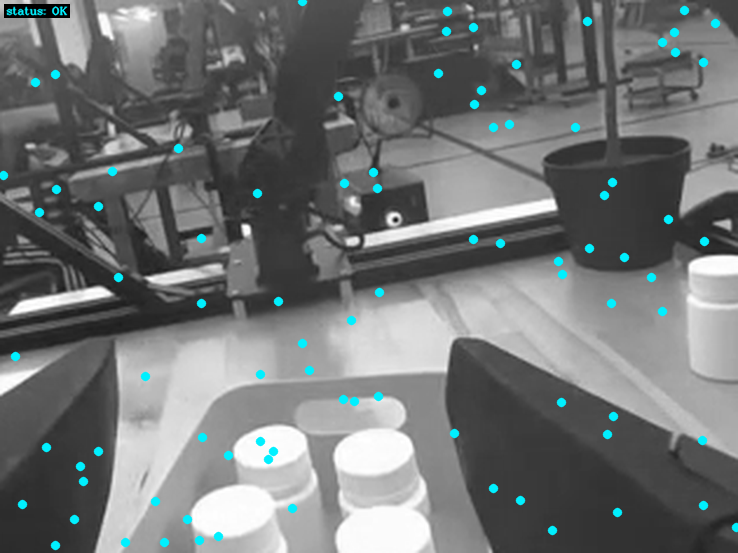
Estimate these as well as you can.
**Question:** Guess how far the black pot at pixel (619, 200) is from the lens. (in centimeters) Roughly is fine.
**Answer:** The black pot at pixel (619, 200) has a depth from the camera of 70 centimetres.

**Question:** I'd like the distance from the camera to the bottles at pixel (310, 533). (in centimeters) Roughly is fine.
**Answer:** The bottles at pixel (310, 533) sits 37 centimetres from the camera.

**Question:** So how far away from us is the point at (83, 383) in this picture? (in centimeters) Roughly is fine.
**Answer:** The point at (83, 383) is at a depth of 9 centimetres.

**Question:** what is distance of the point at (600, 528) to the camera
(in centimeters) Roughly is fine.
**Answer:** The point at (600, 528) sits 8 centimetres from the camera.

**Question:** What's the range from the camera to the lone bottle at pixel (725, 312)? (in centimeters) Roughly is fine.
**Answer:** Relative to the camera, the lone bottle at pixel (725, 312) sits at a depth of 51 centimetres.

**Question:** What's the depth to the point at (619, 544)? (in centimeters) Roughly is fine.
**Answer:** Relative to the camera, the point at (619, 544) sits at a depth of 7 centimetres.

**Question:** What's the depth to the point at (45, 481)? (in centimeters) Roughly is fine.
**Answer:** Seen from the camera, the point at (45, 481) lies at a depth of 7 centimetres.

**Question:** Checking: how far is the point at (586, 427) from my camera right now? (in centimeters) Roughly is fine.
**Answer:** From the viewpoint of this photo, the point at (586, 427) is 8 centimetres away.

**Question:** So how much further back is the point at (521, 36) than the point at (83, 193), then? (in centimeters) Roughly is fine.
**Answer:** From the camera, the point at (521, 36) is more distant than the point at (83, 193) by 323 centimetres.

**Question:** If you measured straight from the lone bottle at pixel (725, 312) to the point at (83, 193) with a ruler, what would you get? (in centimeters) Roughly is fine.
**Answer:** In the real scene, the lone bottle at pixel (725, 312) and the point at (83, 193) are separated by 163 centimetres, point to point.

